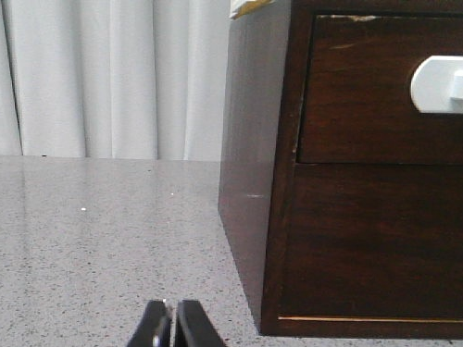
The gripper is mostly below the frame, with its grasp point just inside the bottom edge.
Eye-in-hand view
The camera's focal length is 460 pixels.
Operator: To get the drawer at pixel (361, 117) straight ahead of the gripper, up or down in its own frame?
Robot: Up
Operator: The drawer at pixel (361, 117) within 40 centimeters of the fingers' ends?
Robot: Yep
